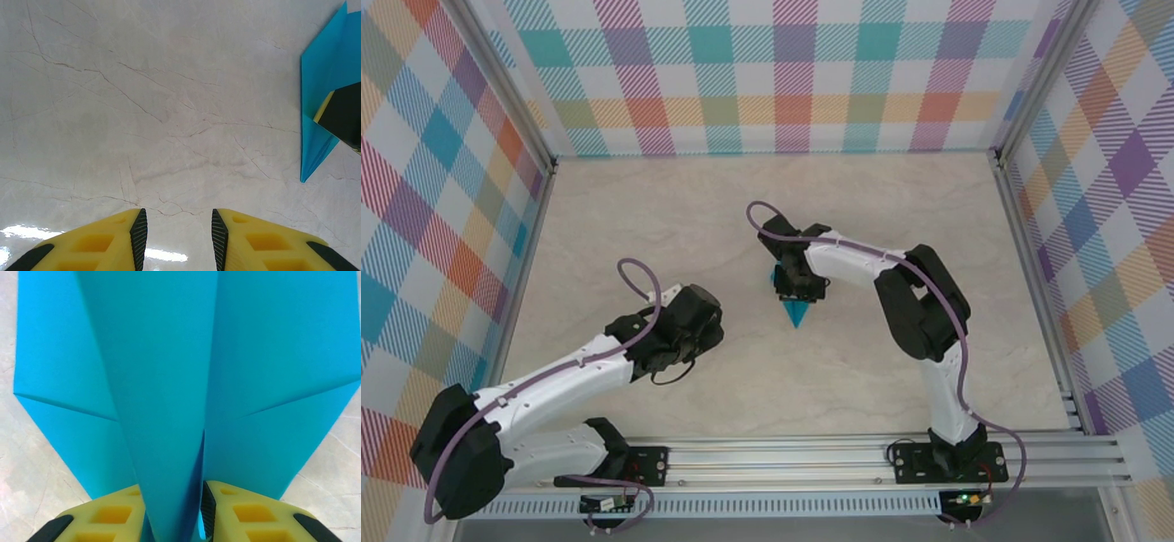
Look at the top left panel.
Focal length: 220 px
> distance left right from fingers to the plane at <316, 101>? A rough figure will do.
15 centimetres to the right
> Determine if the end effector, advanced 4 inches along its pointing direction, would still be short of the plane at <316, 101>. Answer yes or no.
yes
